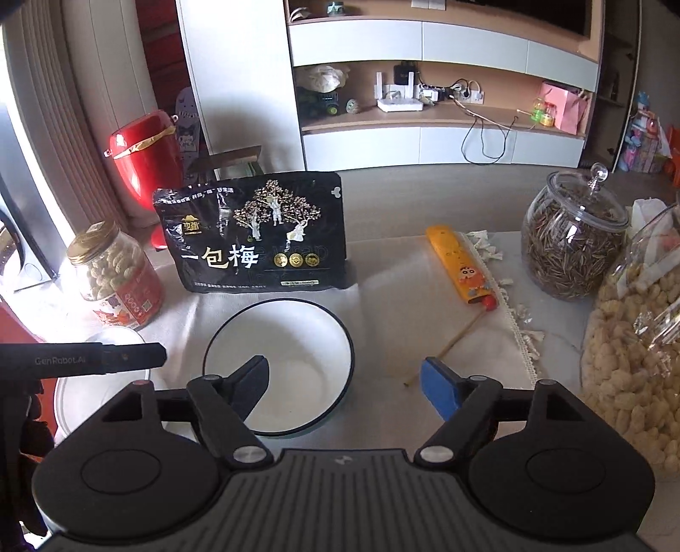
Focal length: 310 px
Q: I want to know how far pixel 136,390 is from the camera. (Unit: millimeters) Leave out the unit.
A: 74
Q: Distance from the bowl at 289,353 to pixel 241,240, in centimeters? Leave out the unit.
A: 15.0
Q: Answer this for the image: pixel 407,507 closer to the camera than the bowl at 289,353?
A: Yes.
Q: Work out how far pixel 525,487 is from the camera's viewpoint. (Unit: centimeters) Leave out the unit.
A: 4.1
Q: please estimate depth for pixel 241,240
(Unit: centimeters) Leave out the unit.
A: 37.4
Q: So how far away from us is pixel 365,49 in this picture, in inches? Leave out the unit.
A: 43.0
